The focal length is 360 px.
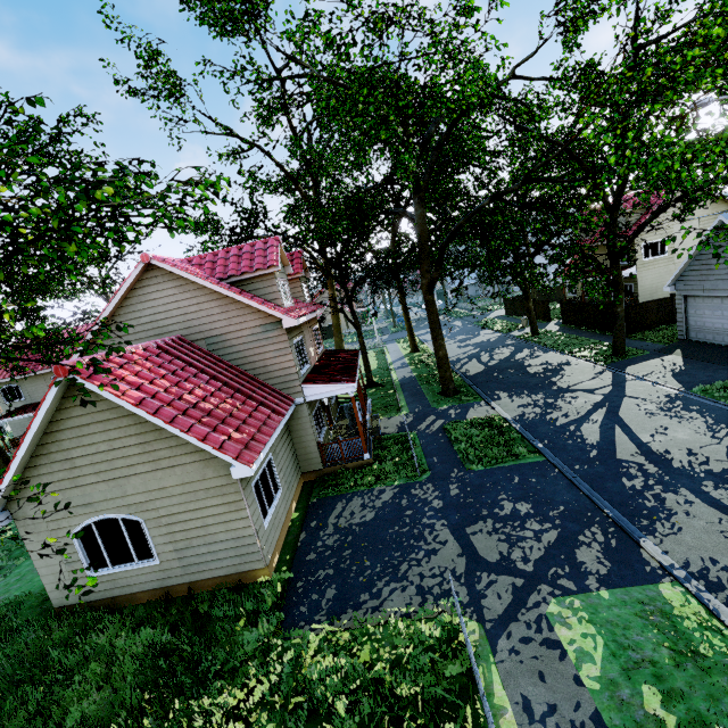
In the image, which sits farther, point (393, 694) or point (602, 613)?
point (602, 613)

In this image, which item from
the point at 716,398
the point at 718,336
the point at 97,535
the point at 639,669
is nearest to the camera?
the point at 639,669

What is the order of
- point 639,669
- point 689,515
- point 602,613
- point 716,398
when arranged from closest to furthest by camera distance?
point 639,669 < point 602,613 < point 689,515 < point 716,398

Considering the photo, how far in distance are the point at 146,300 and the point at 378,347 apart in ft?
105

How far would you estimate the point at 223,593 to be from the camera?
29.9 feet

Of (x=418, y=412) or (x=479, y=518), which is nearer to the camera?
(x=479, y=518)

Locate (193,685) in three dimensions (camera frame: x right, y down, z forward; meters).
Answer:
(-3.29, 6.22, 7.05)

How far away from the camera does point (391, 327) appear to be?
202 ft

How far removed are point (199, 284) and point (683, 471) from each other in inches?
643

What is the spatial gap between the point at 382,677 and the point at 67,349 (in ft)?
25.0

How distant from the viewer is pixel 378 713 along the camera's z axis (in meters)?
5.79

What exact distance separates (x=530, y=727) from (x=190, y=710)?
5820mm

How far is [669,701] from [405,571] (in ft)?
16.2

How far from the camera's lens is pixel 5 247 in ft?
16.1

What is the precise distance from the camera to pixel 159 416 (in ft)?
27.8

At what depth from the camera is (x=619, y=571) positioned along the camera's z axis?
775 centimetres

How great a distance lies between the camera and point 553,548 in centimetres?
866

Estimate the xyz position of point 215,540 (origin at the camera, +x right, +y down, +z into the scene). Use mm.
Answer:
(-3833, 4567, 9398)

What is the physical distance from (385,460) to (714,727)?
10.2 m

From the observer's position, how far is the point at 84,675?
7863mm

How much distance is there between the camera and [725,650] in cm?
598

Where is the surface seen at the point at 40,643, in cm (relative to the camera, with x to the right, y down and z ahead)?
(-808, 697, 909)

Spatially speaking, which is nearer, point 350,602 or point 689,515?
point 350,602
